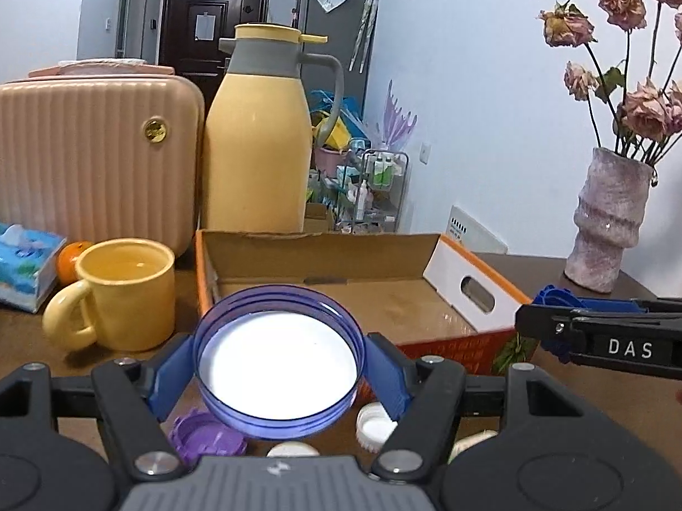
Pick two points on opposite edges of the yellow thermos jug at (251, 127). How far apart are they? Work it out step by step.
Real size ≈ 15.5 cm
Edge pixels: (206, 120), (324, 140)
Size in pixels = sqrt((324 - 206)^2 + (140 - 120)^2) = 120 px
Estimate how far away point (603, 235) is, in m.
0.542
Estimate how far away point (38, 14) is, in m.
2.115
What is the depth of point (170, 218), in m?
0.498
